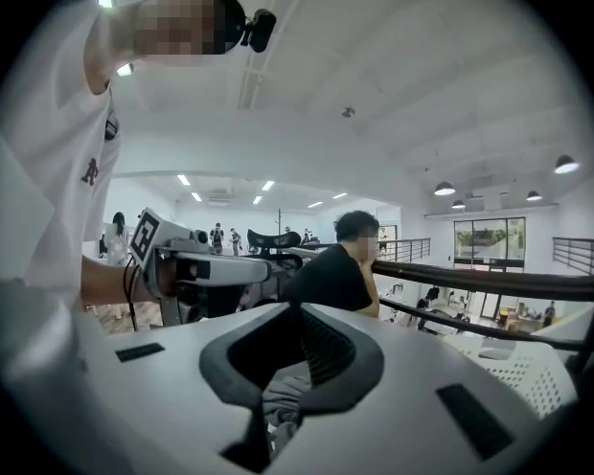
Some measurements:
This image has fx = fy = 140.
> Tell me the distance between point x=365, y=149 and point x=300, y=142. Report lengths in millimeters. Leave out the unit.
1766
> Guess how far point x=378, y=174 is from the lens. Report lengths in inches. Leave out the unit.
130.8
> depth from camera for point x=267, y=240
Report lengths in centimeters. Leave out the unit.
87.2
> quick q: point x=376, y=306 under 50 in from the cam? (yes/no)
Yes.
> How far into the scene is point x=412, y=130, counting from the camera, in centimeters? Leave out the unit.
228.5
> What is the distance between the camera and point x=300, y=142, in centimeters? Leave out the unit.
239.3
